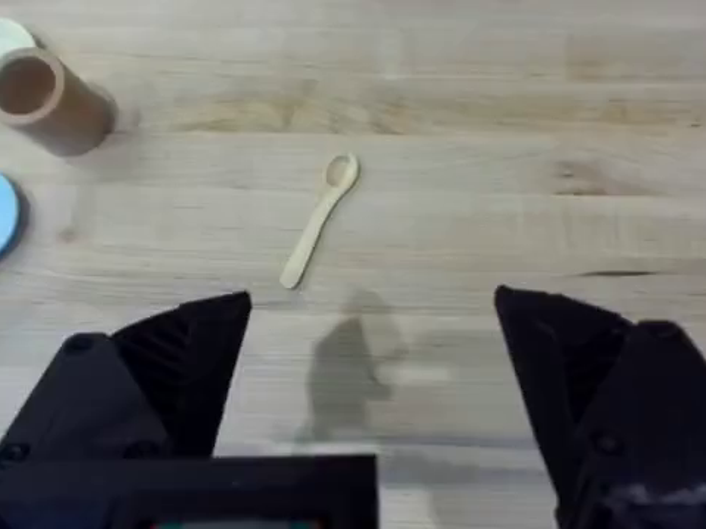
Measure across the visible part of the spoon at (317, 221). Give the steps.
True size ≈ 11.1 cm
Edges: (285, 287), (351, 154)
Size in the image = sqrt((351 - 285)^2 + (287 - 154)^2) = 148 px
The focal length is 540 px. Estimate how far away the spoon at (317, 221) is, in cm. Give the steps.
Depth = focal length * true size / size in the image = 540 * 11.1 / 148 = 40.5 cm
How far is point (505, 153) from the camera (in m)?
0.403
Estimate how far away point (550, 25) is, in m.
0.423
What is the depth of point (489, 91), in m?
0.414
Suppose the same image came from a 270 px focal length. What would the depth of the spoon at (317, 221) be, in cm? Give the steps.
Depth = focal length * true size / size in the image = 270 * 11.1 / 148 = 20.2 cm
